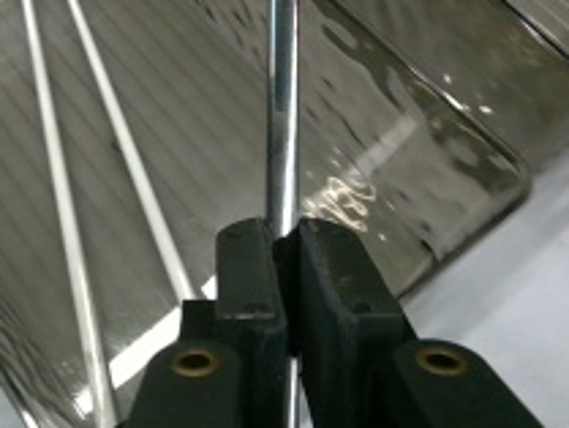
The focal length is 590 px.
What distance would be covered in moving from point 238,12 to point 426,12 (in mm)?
80

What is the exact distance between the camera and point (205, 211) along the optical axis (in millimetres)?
248

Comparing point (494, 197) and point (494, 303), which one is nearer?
point (494, 197)

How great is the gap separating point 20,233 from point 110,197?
0.04 m

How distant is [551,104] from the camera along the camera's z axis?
0.21 m

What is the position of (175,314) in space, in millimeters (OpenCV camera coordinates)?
(-43, 39, 227)

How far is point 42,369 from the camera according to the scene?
206 millimetres

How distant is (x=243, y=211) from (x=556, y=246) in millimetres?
131

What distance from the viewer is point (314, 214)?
0.25 metres

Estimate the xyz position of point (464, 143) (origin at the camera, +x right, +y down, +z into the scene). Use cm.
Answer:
(5.7, -2.2, 19.4)

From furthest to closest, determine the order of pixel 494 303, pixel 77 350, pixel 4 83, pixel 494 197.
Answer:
pixel 4 83, pixel 494 303, pixel 77 350, pixel 494 197

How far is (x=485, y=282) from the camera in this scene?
247 millimetres

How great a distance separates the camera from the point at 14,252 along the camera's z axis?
0.23 m

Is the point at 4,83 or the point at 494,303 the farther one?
the point at 4,83

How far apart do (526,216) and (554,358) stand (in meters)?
0.06

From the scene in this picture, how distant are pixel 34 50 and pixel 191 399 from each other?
25.4cm

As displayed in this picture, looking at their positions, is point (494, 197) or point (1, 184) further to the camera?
point (1, 184)

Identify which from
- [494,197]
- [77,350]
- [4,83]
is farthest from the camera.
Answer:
[4,83]

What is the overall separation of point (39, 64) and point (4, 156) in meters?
0.05

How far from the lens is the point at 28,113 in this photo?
0.26m

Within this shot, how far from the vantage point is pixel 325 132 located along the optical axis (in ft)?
0.86

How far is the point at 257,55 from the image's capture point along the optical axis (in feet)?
0.89

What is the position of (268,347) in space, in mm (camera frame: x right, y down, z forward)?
(-2, 17, 73)
